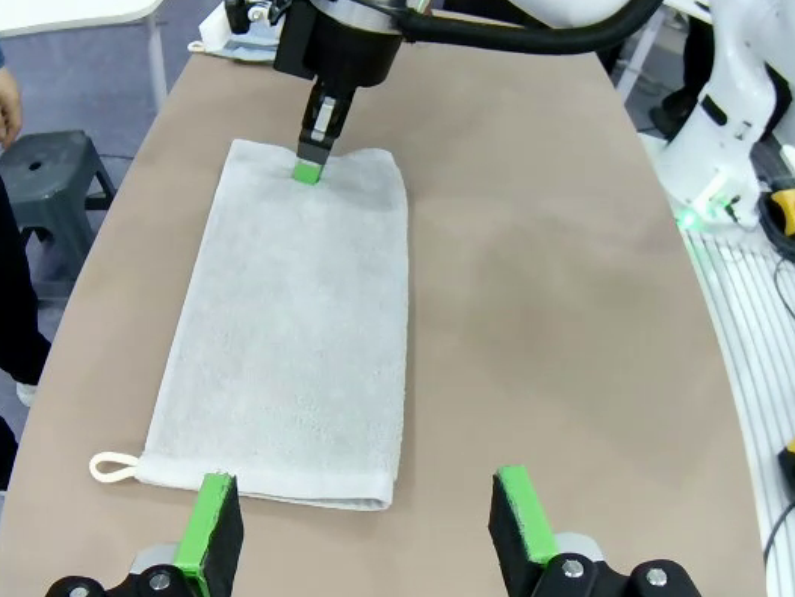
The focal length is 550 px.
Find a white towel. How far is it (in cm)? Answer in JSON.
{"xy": [281, 393], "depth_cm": 39.1}
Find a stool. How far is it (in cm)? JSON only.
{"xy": [50, 168], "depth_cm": 114.8}
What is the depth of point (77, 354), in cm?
39.0
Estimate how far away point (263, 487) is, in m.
0.352
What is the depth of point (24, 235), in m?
1.414
